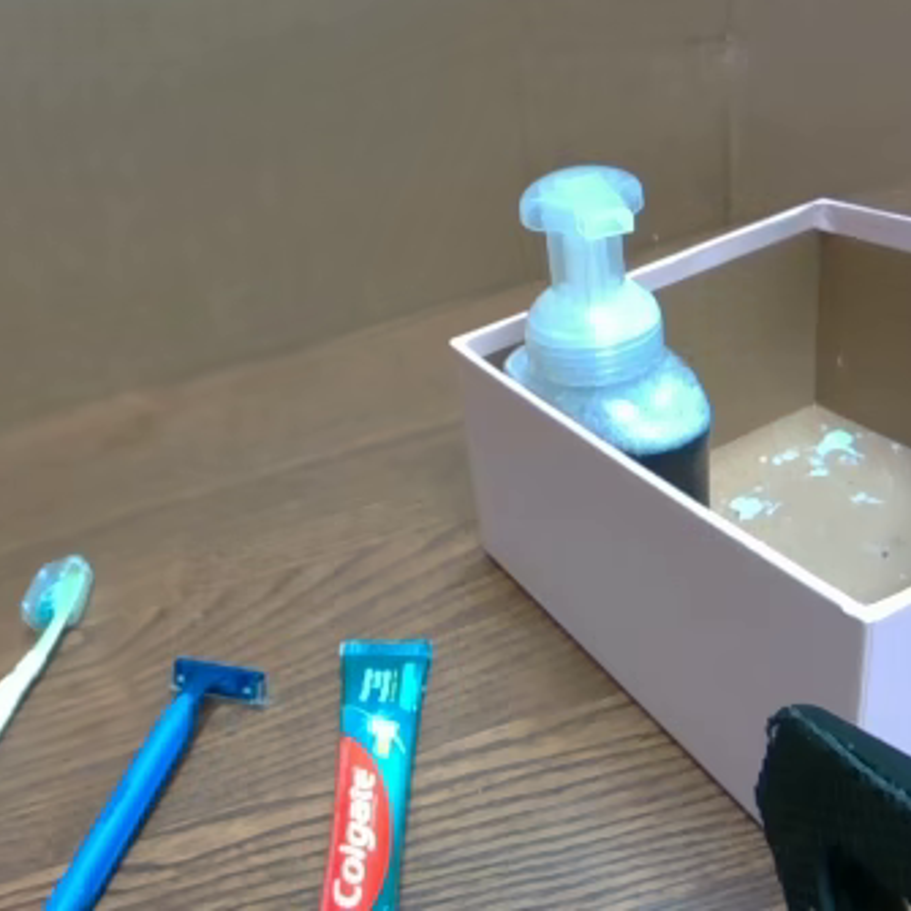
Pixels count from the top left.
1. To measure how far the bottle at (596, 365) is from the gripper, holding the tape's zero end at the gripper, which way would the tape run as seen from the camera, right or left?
right
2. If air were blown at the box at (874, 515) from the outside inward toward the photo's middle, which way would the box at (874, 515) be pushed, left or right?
left
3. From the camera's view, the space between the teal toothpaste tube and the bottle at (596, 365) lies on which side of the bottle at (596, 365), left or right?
left
